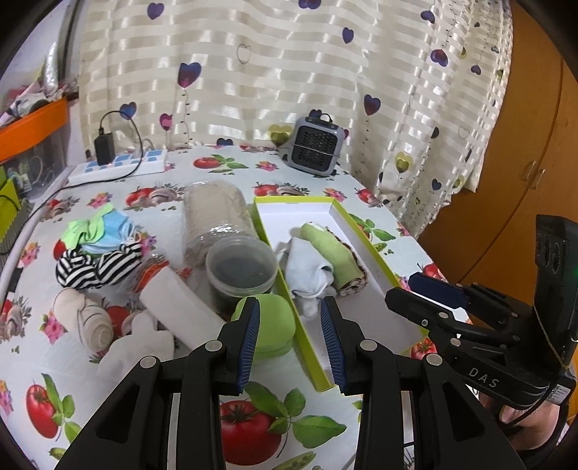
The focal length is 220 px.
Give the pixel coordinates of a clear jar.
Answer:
(216, 217)

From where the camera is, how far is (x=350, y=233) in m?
0.359

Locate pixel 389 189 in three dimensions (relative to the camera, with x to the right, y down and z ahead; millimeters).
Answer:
(356, -198, 711)

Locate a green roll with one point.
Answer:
(332, 253)

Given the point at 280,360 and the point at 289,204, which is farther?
the point at 289,204

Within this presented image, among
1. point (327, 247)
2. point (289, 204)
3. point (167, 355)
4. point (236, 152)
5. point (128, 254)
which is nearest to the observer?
point (167, 355)

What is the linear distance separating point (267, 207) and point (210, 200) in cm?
11.6

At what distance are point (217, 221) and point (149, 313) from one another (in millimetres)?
125

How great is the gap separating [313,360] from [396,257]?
0.850 ft

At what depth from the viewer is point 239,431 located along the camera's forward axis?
14.3 centimetres

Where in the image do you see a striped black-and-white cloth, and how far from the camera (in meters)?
[97,265], 0.188 meters

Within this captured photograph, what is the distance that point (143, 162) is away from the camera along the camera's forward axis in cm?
37.6

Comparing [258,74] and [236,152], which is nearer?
[258,74]

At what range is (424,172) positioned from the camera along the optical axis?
2.635 feet

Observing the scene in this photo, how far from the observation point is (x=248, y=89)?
17.45 inches

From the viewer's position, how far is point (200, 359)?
0.224 feet

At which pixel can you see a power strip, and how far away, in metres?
(119, 168), 0.352 metres

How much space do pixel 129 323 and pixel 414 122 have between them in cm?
83.8

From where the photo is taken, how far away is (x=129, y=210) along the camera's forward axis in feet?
0.992

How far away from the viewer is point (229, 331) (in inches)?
3.50

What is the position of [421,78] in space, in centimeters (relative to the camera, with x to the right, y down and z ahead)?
(40.5, -50.7, 44.0)

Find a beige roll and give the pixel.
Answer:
[86,321]

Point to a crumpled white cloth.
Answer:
(307, 267)
